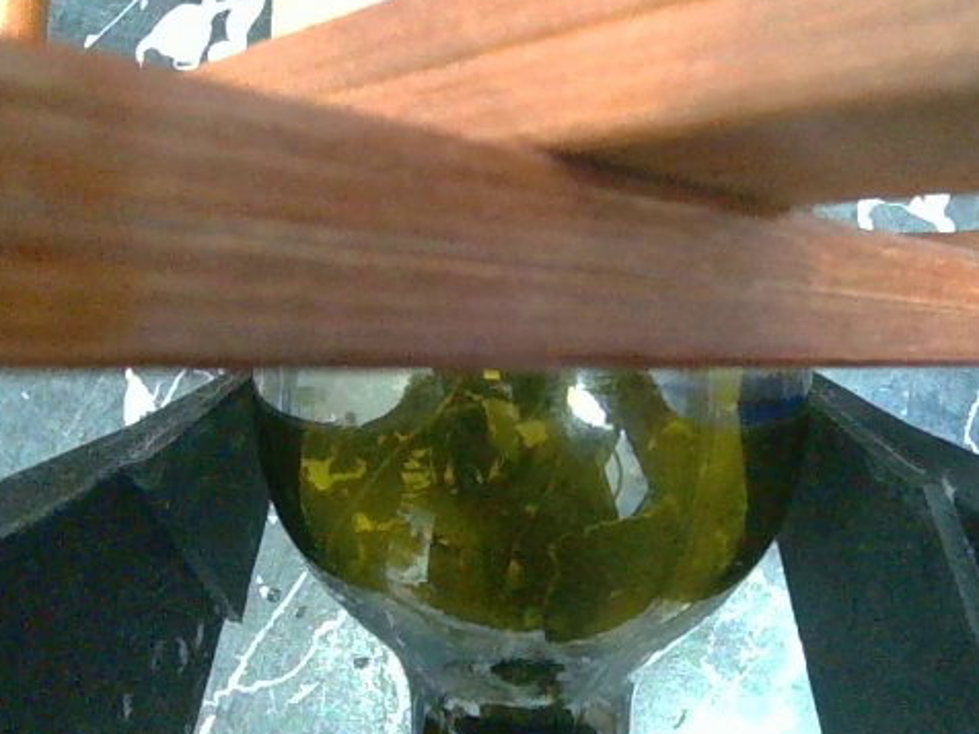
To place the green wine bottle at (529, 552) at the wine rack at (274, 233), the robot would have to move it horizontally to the left in the image.
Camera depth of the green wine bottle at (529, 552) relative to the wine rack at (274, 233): farther.
